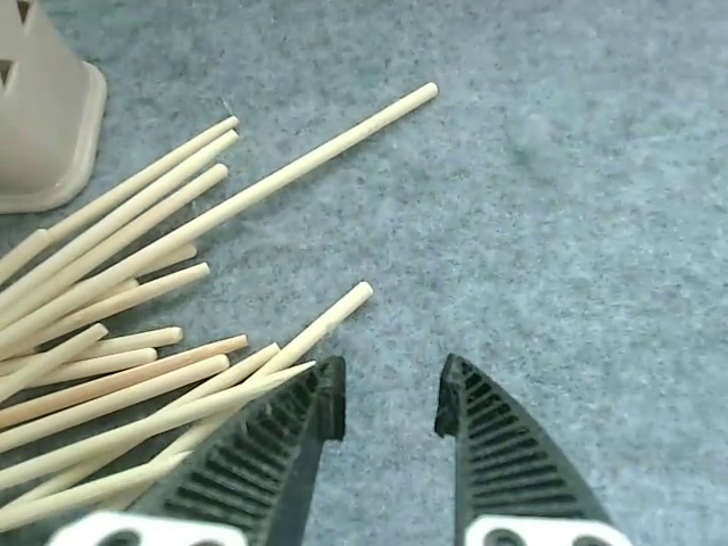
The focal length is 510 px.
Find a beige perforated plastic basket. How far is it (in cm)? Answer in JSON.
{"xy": [51, 91], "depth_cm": 17.4}
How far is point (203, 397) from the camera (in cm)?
15.7
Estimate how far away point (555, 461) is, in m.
0.09
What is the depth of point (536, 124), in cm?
19.8
